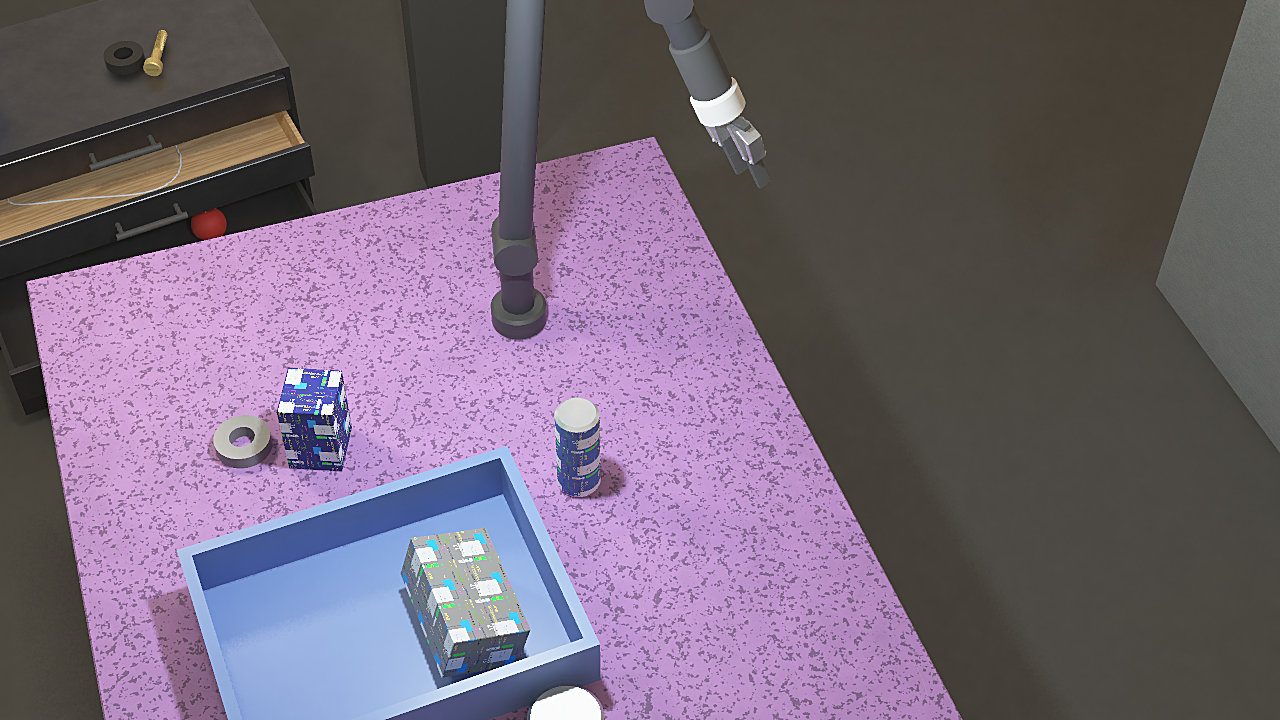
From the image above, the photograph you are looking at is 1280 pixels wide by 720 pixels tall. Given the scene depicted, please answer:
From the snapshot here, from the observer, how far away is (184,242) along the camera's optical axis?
3233 millimetres

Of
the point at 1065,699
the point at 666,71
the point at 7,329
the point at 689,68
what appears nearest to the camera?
the point at 689,68

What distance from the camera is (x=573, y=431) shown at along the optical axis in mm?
2114

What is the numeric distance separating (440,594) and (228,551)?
26.4cm

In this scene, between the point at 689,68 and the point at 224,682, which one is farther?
the point at 689,68

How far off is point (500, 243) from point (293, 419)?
1.111ft

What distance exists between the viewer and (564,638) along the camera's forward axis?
207.8 centimetres

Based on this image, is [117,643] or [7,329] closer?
[117,643]

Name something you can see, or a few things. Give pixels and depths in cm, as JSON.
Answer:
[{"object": "can", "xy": [578, 446], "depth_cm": 213.4}]

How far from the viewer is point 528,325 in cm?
236.2

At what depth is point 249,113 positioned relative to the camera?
3070 mm

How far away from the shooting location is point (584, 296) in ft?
7.988

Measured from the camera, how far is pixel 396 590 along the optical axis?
2.119m

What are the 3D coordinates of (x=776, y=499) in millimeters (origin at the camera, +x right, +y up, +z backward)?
(167, -170, -2214)

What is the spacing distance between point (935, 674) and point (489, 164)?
169.7cm

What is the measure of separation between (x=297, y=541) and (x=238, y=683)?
0.591ft

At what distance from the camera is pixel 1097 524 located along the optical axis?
2956 millimetres

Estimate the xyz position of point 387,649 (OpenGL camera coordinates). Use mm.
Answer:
(-288, -330, -2066)
